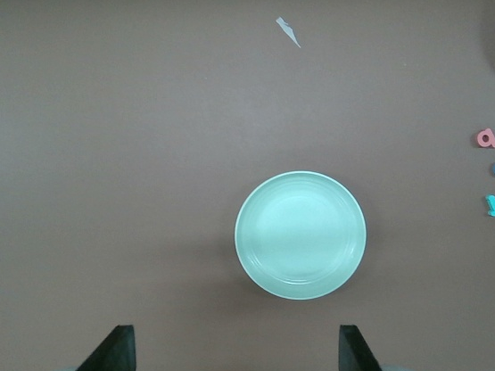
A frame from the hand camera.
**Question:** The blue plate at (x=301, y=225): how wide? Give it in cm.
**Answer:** Around 19.7 centimeters

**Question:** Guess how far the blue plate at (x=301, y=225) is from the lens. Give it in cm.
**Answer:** Around 54.0 centimeters

